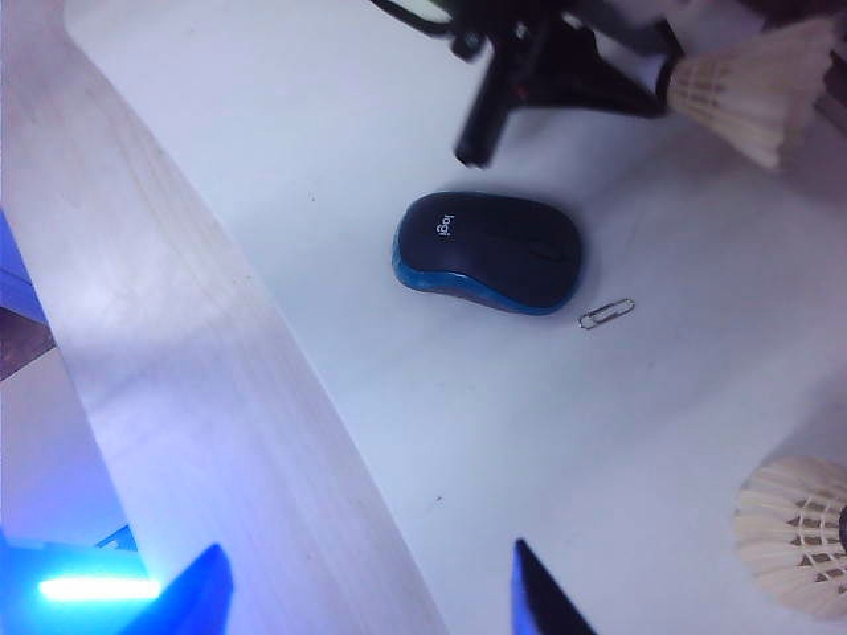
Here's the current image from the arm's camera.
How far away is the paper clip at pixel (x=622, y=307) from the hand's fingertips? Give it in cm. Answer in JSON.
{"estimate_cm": 23.6}
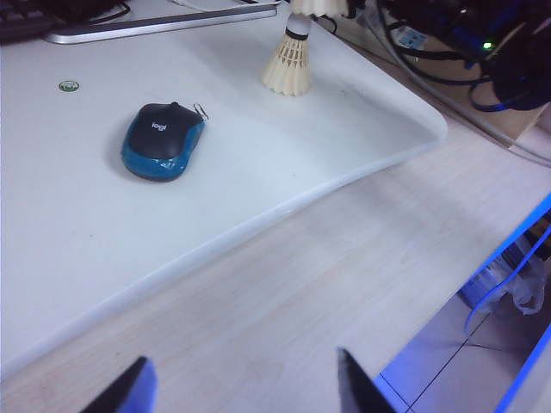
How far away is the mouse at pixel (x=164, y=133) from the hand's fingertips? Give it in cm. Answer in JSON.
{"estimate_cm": 26.4}
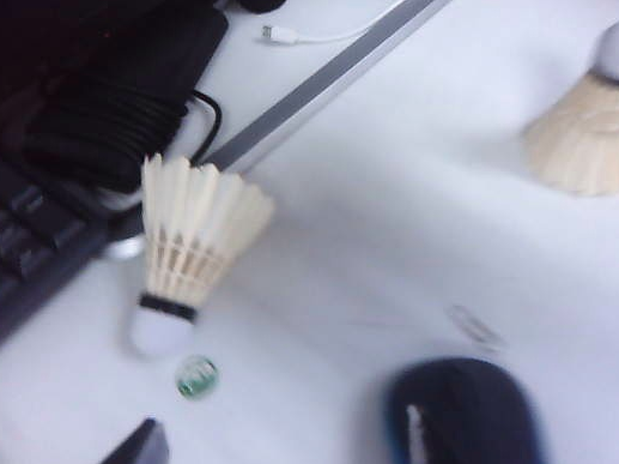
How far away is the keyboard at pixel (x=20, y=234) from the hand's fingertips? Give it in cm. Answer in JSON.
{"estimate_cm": 22.6}
